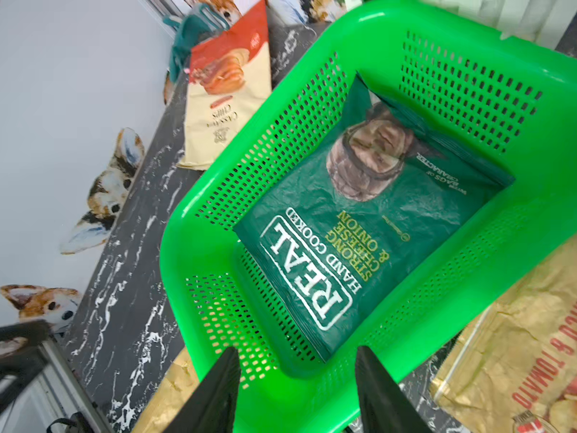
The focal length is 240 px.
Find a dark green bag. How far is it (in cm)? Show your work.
Position in the image: (388, 187)
Opposite edges: (272, 286), (432, 131)
Apparent span = √((432 − 272)² + (286 − 131)²) = 223 px
Actual span ≈ 25.2 cm
Distance = focal length × actual span / apparent span = 240 × 25.2 / 223 = 27.1 cm
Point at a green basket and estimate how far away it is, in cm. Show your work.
Position in the image: (518, 100)
Opposite edges: (189, 352), (547, 49)
Apparent span = √((547 − 189)² + (352 − 49)²) = 469 px
Actual span ≈ 38.1 cm
Distance = focal length × actual span / apparent span = 240 × 38.1 / 469 = 19.5 cm
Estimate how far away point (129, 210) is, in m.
0.519
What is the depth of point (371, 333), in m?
0.229
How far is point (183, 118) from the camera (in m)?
0.519
